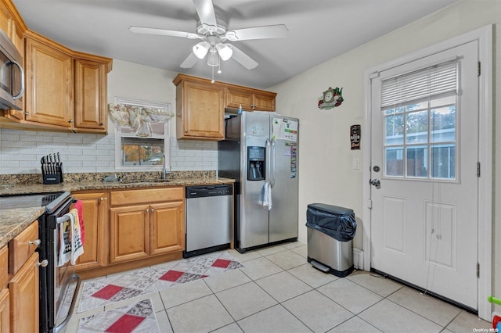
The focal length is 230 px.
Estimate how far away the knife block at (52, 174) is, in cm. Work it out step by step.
Endpoints: (41, 174), (62, 174)
Actual span ≈ 22.5 cm
Apparent span = 62 − 41 = 21 px
Distance = focal length × actual span / apparent span = 230 × 22.5 / 21 = 246.4 cm
